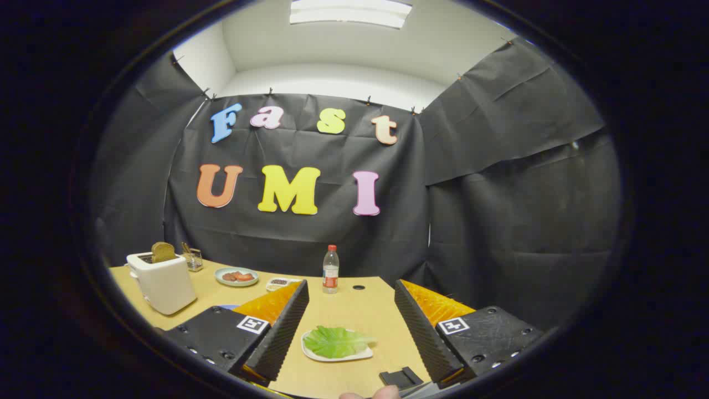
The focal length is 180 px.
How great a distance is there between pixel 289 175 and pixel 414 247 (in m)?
0.94

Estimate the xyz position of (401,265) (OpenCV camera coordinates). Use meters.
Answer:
(0.265, 0.463, 1.057)

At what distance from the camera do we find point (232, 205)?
0.88m

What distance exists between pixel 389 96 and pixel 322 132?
77.1 cm

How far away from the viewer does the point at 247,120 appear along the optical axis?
3.166 feet

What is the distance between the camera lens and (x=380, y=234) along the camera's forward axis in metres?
1.10

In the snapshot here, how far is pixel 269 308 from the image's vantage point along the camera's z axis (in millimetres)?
82

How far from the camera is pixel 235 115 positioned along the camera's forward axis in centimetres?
92.6

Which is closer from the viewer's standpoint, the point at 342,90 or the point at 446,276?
the point at 446,276

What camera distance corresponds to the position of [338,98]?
117.9 centimetres

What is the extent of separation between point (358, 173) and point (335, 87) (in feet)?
3.14

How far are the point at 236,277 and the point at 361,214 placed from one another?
811 millimetres

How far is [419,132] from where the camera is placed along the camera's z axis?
1250 millimetres

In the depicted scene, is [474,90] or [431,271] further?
[431,271]

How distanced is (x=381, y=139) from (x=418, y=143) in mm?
286

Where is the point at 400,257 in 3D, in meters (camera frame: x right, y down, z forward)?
(0.260, 0.400, 1.069)

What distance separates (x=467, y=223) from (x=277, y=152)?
120.4 cm

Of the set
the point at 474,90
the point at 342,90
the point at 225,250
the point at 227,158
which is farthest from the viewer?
the point at 342,90

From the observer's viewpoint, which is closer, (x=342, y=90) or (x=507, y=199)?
(x=507, y=199)

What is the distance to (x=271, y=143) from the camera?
3.317 feet

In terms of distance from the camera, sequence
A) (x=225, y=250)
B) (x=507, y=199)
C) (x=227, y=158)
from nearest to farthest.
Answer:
1. (x=507, y=199)
2. (x=225, y=250)
3. (x=227, y=158)

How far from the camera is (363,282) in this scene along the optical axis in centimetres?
76.0

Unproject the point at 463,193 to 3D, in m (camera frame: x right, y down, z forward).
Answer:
(0.552, -0.054, 0.832)
